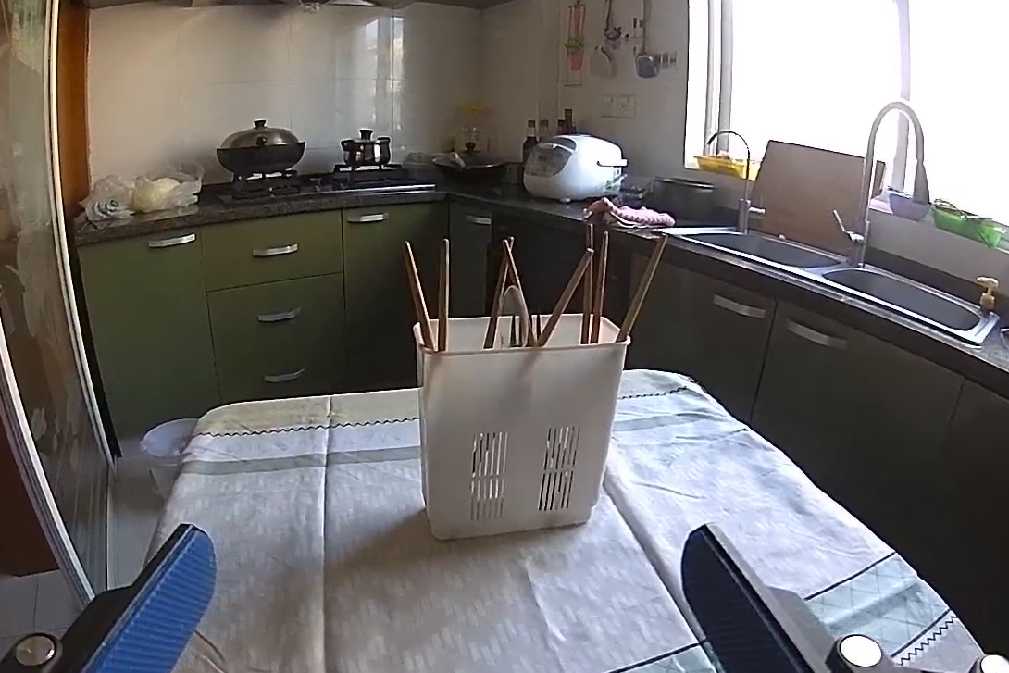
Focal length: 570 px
Input: Before I do anything, I need to know how wide the white utensil holder at (516, 425) is.
Output: 13.8 cm
Input: What's the depth to the white utensil holder at (516, 425)?
Output: 38.9 cm
